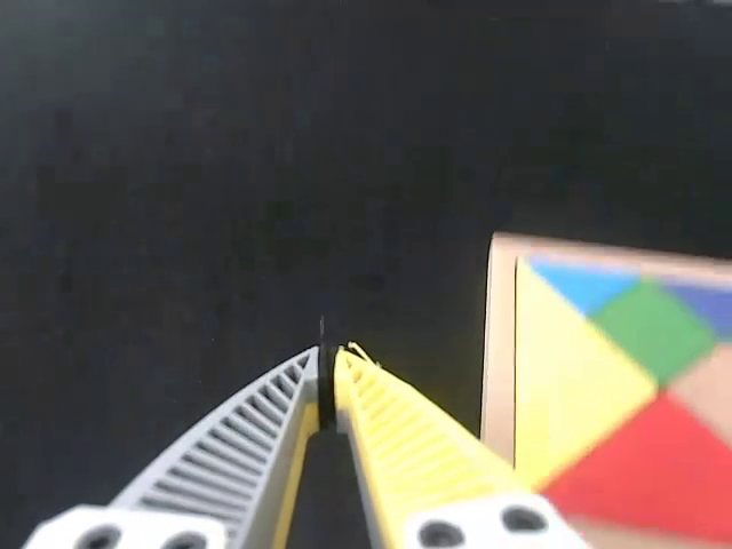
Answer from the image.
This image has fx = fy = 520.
The tray at (498, 343) is at a depth of 20 centimeters.
The distance between the lens and the surface at (675, 165) is 24 centimeters.
In this image, the depth of the surface at (539, 257) is roughly 22 centimeters.
In terms of distance to the camera, between the surface at (244, 370) and the surface at (201, 68) the larger belongs to the surface at (201, 68).
From where the picture was taken, the surface at (729, 339) is about 19 centimeters away.
The image puts the surface at (509, 351) at a depth of 19 centimeters.
